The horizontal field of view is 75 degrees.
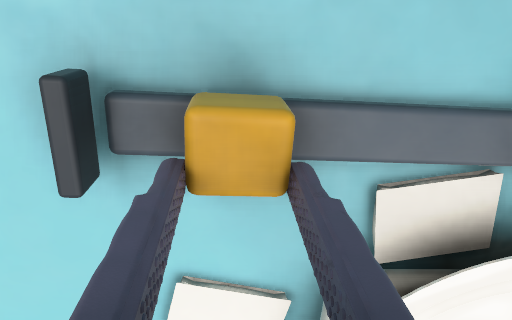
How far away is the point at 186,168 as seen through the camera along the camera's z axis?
154mm

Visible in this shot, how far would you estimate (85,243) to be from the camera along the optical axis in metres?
0.223

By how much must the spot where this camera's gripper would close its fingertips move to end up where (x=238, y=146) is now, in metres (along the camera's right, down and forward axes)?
(0.001, -0.014, -0.019)

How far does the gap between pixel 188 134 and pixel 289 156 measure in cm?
4.7

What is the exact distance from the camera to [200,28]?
0.584 feet

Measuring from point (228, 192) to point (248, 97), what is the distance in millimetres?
48

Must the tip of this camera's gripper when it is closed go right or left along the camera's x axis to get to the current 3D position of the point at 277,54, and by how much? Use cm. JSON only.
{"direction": "right", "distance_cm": 2.1}

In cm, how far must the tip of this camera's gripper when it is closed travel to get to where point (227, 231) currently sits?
7.3

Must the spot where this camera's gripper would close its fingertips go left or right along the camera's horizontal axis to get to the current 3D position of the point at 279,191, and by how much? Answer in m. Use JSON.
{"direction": "right", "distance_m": 0.020}

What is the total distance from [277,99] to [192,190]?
6.1 cm

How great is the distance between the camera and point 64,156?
15.7 cm

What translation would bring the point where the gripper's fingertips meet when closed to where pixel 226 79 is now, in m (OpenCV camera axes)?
(-0.007, -0.053, 0.021)

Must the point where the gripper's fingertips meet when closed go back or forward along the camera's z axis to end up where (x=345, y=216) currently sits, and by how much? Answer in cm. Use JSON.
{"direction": "back", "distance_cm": 4.7}

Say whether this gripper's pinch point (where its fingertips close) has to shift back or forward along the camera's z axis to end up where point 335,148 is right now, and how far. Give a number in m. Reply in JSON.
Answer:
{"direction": "forward", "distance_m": 0.028}

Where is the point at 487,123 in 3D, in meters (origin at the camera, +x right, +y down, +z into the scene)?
(0.137, -0.022, 0.198)

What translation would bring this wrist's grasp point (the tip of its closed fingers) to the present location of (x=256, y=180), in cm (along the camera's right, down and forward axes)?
(0.9, 0.2, -1.2)

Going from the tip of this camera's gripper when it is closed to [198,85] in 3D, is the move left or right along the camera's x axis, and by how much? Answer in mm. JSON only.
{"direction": "left", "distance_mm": 23}

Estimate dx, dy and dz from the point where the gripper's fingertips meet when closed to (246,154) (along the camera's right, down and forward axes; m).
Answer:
(0.005, -0.010, -0.017)

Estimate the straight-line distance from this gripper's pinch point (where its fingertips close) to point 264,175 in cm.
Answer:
1.8

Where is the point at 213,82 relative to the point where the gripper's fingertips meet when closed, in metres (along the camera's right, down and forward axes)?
(-0.015, -0.052, 0.022)
